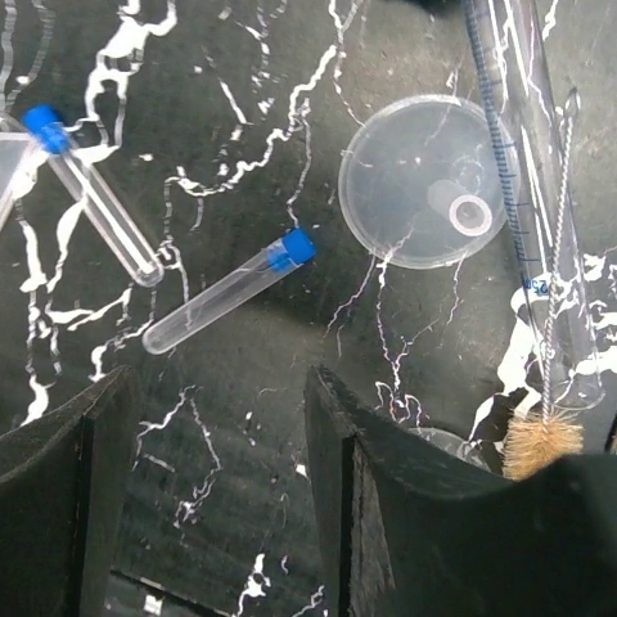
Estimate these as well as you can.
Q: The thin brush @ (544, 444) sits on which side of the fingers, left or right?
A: Right
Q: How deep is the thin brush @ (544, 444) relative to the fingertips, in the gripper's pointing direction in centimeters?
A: Approx. 0.9 centimeters
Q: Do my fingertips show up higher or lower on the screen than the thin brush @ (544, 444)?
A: Higher
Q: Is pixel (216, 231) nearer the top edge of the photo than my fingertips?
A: Yes
